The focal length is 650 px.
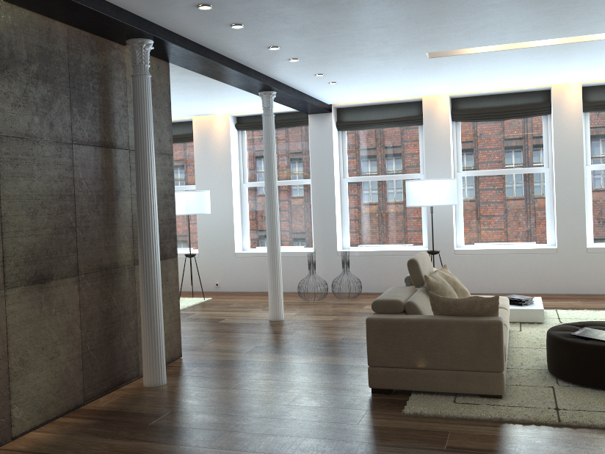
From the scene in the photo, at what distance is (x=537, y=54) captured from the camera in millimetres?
7115

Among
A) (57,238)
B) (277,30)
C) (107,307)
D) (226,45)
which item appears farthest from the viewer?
(226,45)

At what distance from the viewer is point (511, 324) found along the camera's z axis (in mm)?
7381

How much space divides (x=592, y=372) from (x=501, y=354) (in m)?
0.75

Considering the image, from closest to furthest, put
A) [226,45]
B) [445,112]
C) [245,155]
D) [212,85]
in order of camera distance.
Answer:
[226,45] < [212,85] < [445,112] < [245,155]

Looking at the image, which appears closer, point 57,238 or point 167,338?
point 57,238

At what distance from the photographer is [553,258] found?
9448mm

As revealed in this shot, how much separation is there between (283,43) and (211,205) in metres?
5.34

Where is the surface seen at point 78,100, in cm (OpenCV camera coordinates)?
(-173, -98, 501)

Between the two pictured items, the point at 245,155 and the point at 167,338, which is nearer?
the point at 167,338

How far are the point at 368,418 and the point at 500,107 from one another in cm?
667

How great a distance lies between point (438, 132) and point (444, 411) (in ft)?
20.1

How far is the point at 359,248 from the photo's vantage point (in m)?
10.7

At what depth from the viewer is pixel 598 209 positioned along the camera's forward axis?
9535mm

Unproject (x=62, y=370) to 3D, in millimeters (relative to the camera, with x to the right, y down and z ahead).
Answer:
(-1755, 1050, 4776)

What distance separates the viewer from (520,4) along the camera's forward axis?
5.19 meters

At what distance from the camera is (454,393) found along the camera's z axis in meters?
4.90

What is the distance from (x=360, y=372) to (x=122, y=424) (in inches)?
81.9

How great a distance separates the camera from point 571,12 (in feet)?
18.0

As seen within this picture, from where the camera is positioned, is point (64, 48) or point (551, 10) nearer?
point (64, 48)

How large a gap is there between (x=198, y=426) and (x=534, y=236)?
273 inches

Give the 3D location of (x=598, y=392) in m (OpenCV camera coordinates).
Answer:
(2.15, 1.20, 4.77)

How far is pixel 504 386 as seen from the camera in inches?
186
